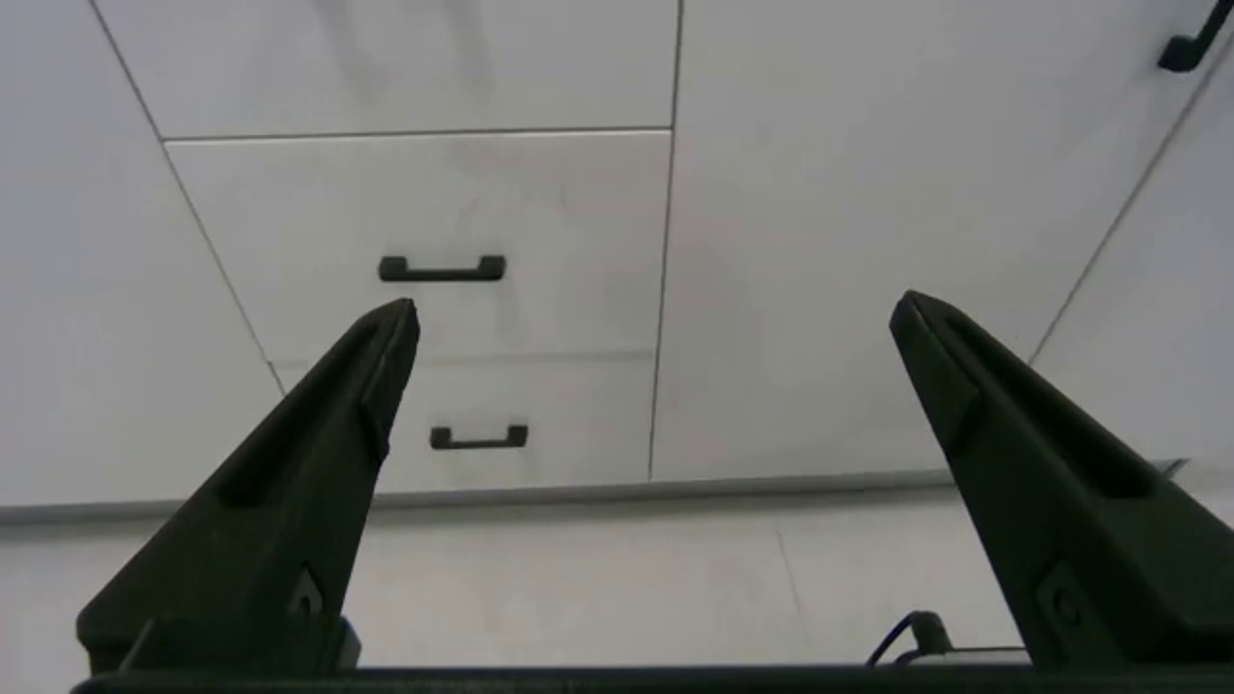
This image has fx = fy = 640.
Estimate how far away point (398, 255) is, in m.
0.523
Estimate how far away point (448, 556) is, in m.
0.776
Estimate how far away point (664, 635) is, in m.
0.711
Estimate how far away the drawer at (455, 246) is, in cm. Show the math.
True size ≈ 36.3 cm
Endpoints: (218, 254), (661, 240)
Apparent size = √((661 − 218)² + (254 − 240)²) = 443 px
Distance from the camera = focal length × true size ÷ apparent size = 640 × 36.3 ÷ 443 = 52.4 cm
